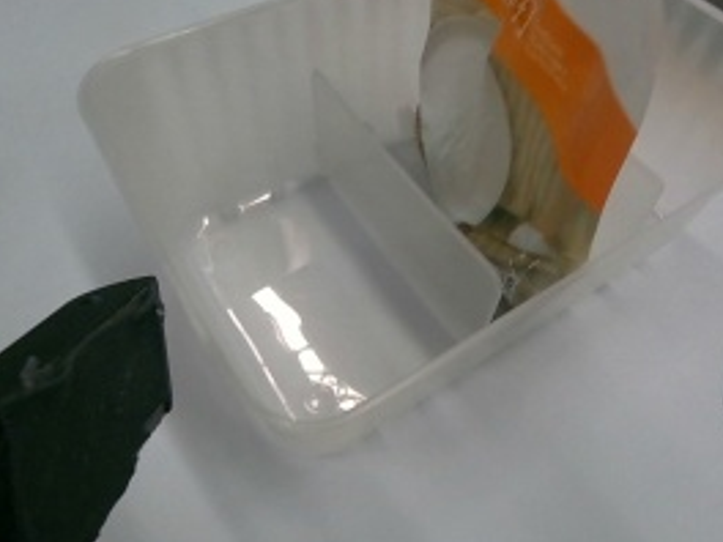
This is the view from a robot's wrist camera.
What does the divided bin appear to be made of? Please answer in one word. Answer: Plastic
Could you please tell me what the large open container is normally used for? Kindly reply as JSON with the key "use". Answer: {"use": "holding and organizing items"}
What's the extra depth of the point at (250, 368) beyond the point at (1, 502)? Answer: 18.4 centimeters
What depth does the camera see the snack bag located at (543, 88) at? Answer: 18.0 centimeters
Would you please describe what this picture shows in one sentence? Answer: A translucent plastic bin with a divider sits on a white surface, with one compartment empty and a package with an orange band in the other, while a dark gripper finger is visible at the lower left.
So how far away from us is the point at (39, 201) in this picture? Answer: 29.3 centimeters
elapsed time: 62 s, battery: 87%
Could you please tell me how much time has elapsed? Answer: 62 seconds
